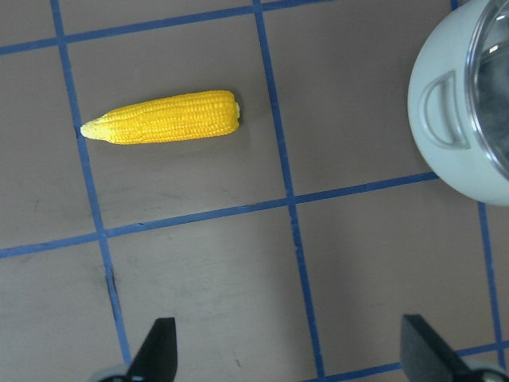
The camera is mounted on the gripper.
The gripper is over the lid and must go to the corn. Which way across the image should it move, right or left?

left

Gripper's trailing side when heading for the corn, camera view: left or right?

right

If I tell the robot to shift its gripper leftward in the camera frame, will that help it reach the lid?

no

